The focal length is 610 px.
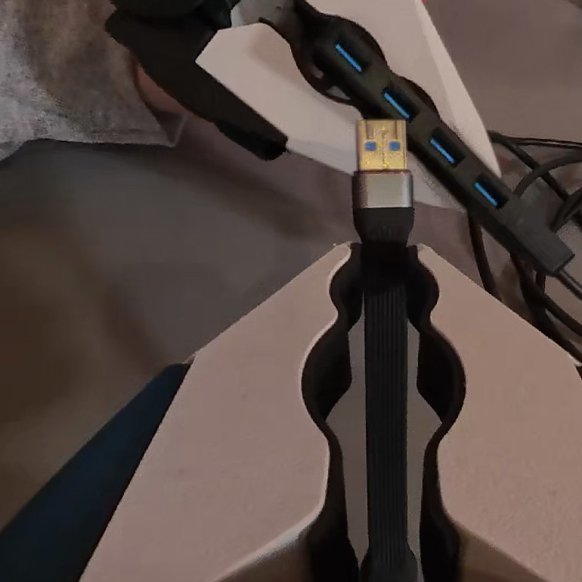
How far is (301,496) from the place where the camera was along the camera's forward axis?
2.94 inches

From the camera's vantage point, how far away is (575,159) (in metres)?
0.34

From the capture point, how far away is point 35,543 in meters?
0.07

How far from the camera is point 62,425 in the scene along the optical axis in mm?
235

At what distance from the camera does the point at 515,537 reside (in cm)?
6.6
